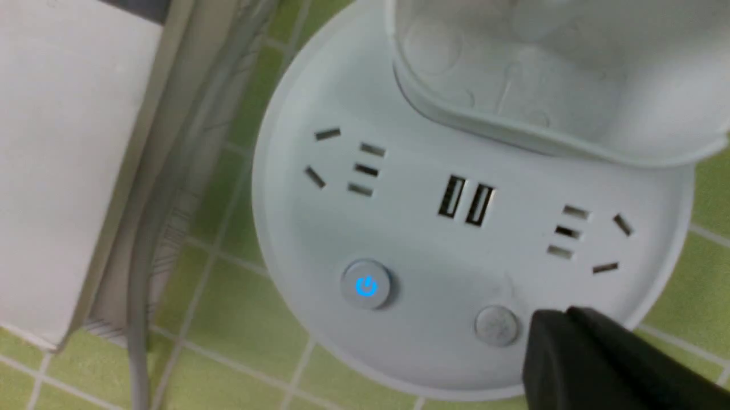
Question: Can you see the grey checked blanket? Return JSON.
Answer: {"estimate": false}

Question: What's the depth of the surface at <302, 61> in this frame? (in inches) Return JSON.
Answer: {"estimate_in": 6.1}

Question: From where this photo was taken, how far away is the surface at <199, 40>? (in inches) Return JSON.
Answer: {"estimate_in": 6.8}

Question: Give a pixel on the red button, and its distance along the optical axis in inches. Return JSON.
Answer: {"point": null, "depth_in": null}

